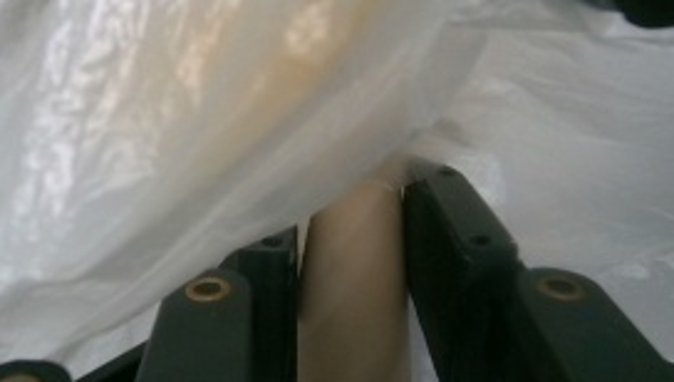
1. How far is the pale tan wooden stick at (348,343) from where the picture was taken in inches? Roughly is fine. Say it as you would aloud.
three inches
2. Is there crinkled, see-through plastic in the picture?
Yes, there is
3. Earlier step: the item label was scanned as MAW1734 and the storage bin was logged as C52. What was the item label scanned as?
MAW1734
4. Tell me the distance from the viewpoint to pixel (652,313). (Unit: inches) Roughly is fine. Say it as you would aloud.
four inches
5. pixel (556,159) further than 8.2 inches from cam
nope
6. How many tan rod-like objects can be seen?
One
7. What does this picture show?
A close-up of black gripper fingers on either side of a smooth tan object, with crinkled whitish plastic covering much of the view.
